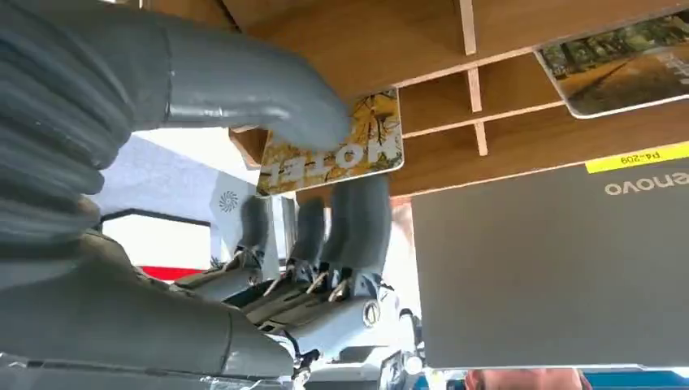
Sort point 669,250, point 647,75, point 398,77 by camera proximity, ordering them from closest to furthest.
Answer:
1. point 647,75
2. point 398,77
3. point 669,250

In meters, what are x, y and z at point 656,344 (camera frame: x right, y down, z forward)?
(0.184, 0.087, 0.206)

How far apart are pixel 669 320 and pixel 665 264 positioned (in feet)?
0.117

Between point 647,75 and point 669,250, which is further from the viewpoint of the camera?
point 669,250

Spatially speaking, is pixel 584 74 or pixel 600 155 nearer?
pixel 584 74

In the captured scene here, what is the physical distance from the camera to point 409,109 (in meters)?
0.152

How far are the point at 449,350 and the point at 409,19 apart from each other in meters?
0.218

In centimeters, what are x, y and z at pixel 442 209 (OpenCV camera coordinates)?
(8.5, 1.0, 30.8)

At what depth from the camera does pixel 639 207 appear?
9.60 inches

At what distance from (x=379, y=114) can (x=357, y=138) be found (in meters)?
0.012

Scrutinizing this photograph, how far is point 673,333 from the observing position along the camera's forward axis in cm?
20.5

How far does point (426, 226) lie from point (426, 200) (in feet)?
0.084

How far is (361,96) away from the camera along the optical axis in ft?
0.436

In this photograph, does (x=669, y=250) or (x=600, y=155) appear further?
(x=669, y=250)

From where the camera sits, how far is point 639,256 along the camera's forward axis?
0.230 meters

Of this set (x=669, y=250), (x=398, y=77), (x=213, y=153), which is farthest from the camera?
(x=213, y=153)

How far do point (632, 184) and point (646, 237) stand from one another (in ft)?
0.140

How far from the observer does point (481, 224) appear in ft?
0.935

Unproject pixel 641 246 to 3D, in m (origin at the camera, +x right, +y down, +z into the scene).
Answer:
(0.198, 0.033, 0.232)

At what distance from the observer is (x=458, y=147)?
0.167m

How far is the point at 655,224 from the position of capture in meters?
0.235

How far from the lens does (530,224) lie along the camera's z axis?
0.878 ft

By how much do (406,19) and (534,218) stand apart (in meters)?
0.198
